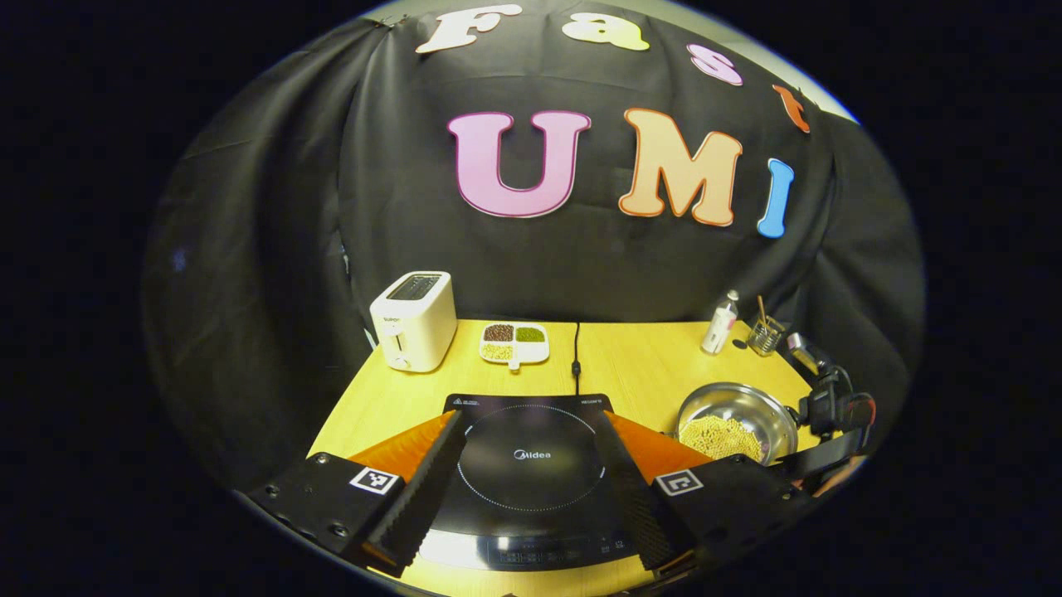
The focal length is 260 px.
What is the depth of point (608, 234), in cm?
58.3
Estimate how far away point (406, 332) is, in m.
0.451
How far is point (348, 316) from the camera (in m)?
0.675
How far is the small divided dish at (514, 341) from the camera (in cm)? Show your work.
Actual size ≈ 15.7 cm
Edges: (479, 346), (548, 346)
Size in the image = 548 − 479 = 69 px
Distance from the camera = focal length × actual size ÷ size in the image = 260 × 15.7 ÷ 69 = 59.2 cm
